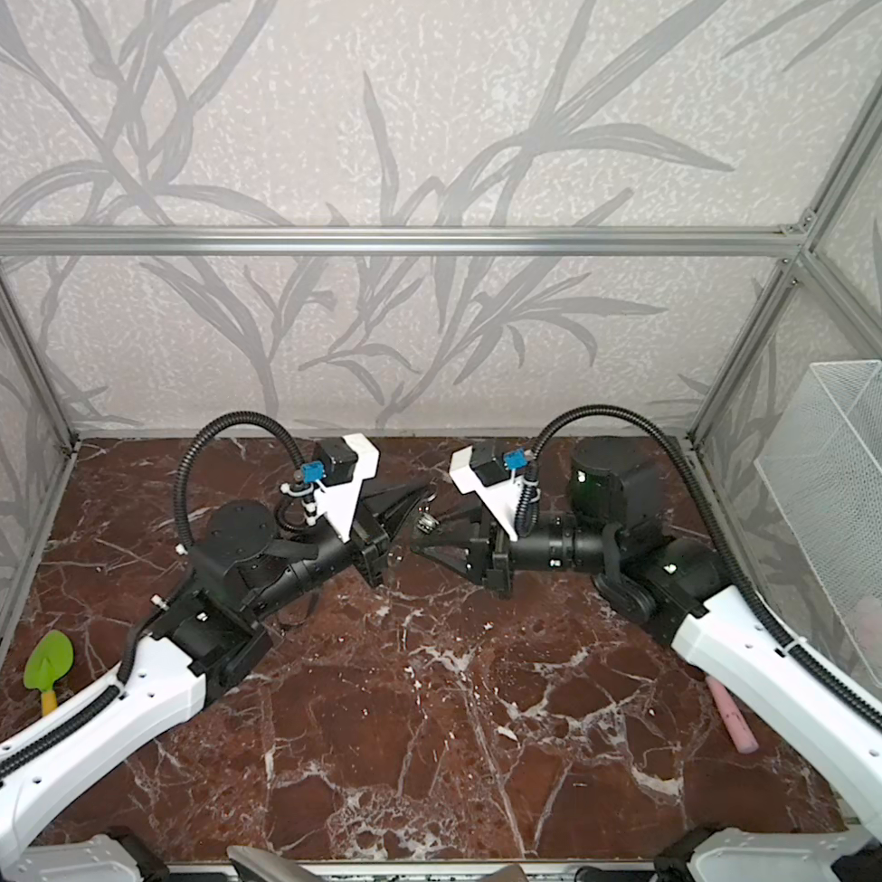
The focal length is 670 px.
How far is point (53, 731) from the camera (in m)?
0.461
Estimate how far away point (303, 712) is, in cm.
90.7
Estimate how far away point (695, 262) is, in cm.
102.6
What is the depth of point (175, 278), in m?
1.025
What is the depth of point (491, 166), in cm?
90.8
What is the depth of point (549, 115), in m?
0.861
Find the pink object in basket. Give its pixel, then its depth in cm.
(877, 624), 74.5 cm
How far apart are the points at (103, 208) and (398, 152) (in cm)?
42.1
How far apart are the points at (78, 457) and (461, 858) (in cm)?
91.2
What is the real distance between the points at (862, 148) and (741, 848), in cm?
86.1
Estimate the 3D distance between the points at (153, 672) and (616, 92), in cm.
87.0
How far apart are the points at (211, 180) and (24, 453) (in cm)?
56.7
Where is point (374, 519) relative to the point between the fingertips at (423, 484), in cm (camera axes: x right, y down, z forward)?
-5.0, 3.2, -4.7
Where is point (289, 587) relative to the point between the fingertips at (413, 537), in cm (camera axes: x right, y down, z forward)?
-11.8, 3.8, -8.6
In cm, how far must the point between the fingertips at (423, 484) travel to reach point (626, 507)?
18.7
